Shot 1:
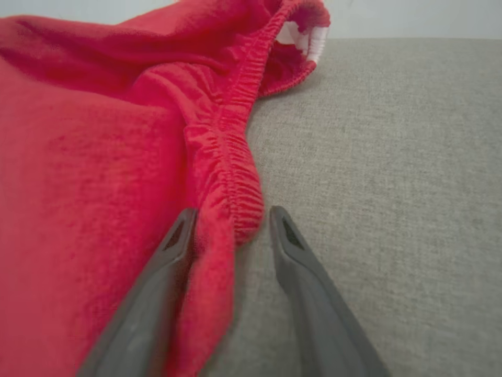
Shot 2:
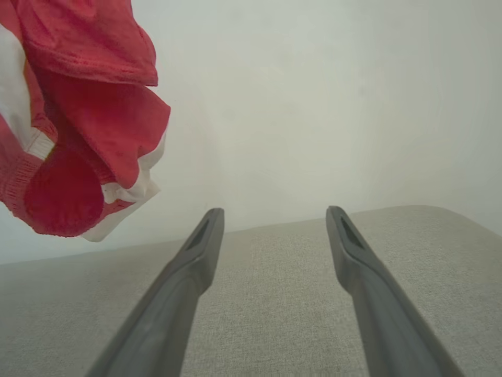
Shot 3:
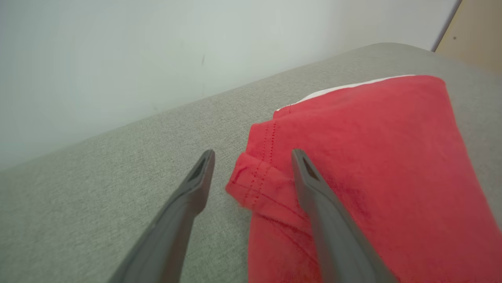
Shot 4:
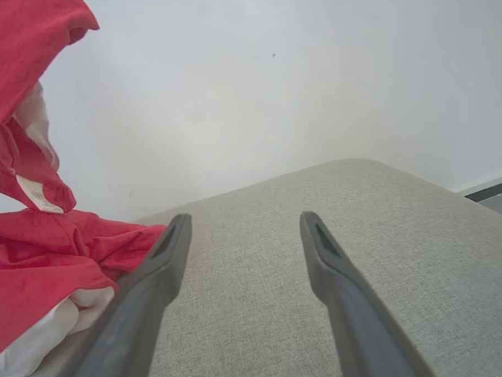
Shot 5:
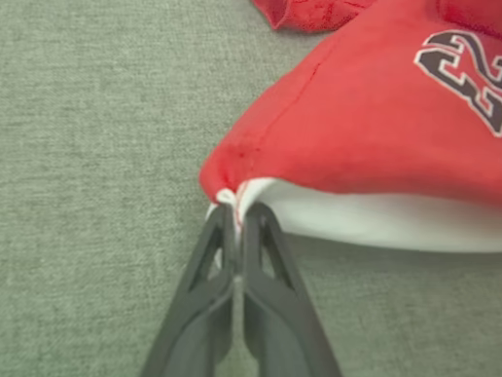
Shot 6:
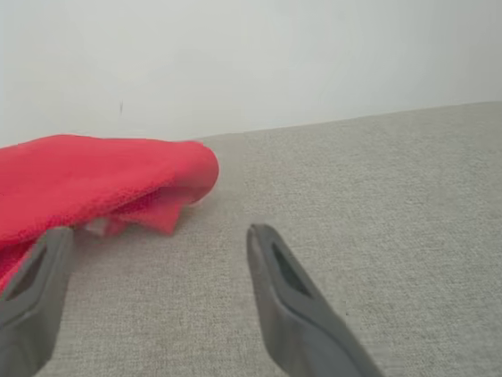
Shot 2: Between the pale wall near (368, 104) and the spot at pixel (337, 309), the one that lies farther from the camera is the pale wall near (368, 104).
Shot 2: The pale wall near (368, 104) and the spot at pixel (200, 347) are 52.4 cm apart.
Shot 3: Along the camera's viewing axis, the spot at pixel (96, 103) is 33.2 cm out.
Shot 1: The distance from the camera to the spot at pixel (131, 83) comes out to 14.8 cm.
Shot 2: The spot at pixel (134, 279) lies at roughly 34.0 cm from the camera.
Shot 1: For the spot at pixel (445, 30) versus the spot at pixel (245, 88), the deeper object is the spot at pixel (445, 30).
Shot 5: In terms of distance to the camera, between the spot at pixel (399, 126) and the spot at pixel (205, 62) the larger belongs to the spot at pixel (205, 62).
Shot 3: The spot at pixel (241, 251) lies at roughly 11.2 cm from the camera.
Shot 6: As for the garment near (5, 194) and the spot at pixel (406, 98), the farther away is the spot at pixel (406, 98).
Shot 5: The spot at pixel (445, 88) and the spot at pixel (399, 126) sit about 2.4 cm from each other.
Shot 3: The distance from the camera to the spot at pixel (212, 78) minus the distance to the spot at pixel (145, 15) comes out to 12.5 cm.
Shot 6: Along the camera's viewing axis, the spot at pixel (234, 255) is 25.7 cm out.
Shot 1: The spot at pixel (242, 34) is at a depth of 16.5 cm.
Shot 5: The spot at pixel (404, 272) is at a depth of 13.6 cm.
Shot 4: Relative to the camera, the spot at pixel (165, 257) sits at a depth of 8.3 cm.
